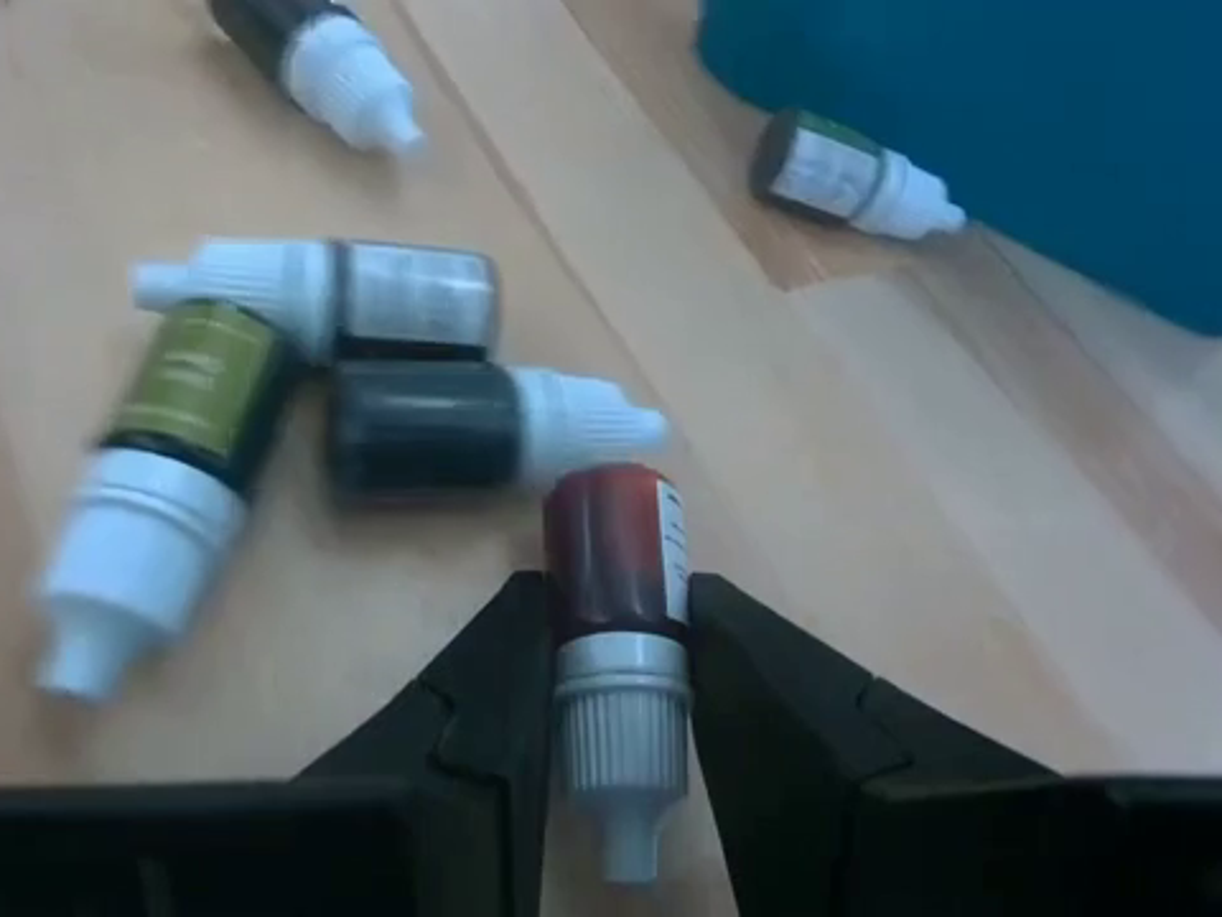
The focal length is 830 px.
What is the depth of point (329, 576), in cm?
10.5
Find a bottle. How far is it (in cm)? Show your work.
Position in the image: (164, 495)
Opposite edges: (70, 694), (253, 313)
Size in pixels = √((253 - 70)² + (694 - 313)²) = 423 px
Actual size ≈ 4.7 cm
Distance = focal length × actual size / size in pixels = 830 × 4.7 / 423 = 9.2 cm
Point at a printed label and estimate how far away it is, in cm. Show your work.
Position in the image: (210, 355)
Opposite edges: (147, 360), (248, 402)
Size in pixels = √((248 - 147)² + (402 - 360)²) = 109 px
Actual size ≈ 1.2 cm
Distance = focal length × actual size / size in pixels = 830 × 1.2 / 109 = 9.1 cm
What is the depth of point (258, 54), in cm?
14.1
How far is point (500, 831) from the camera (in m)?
0.060
